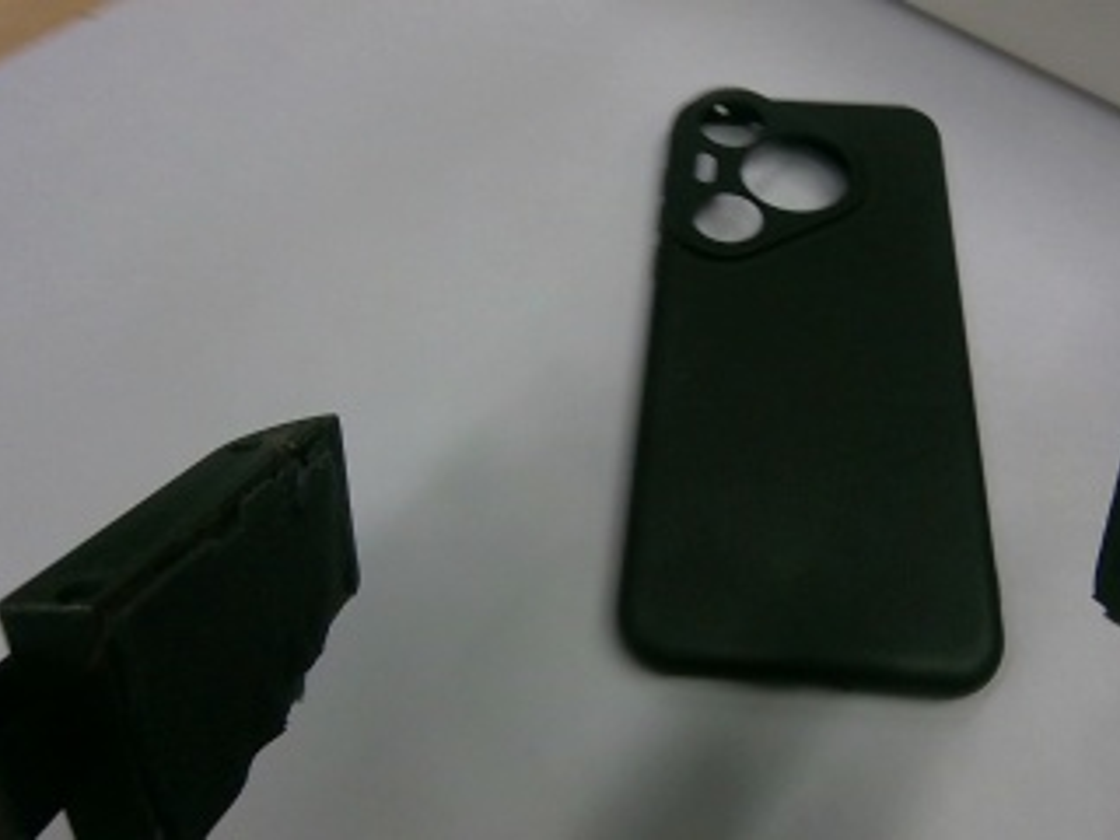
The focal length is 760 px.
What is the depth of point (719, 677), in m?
0.15
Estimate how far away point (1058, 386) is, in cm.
18.6
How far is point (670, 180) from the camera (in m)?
0.21
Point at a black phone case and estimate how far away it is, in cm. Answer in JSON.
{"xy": [810, 558], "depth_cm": 15.7}
